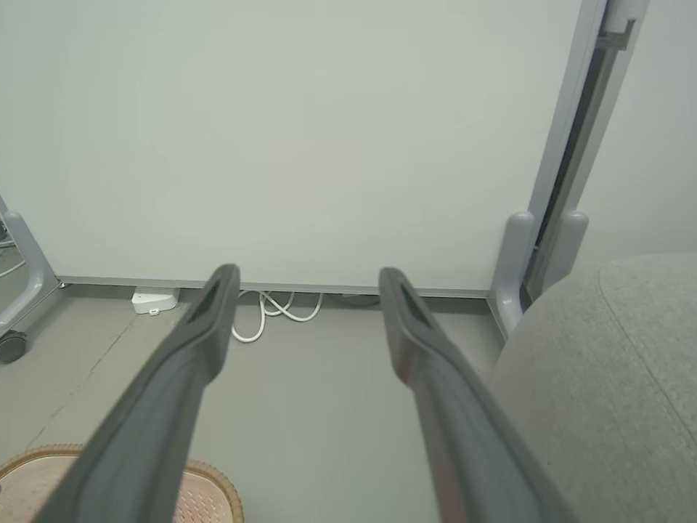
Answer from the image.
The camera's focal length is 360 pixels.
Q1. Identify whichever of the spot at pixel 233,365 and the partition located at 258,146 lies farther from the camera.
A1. spot at pixel 233,365

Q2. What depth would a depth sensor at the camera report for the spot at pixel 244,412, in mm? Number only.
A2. 560

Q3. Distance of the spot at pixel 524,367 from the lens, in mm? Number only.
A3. 336

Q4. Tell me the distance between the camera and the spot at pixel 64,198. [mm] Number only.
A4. 613

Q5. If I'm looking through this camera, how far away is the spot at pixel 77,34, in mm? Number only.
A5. 455

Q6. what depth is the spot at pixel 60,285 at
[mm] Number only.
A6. 744

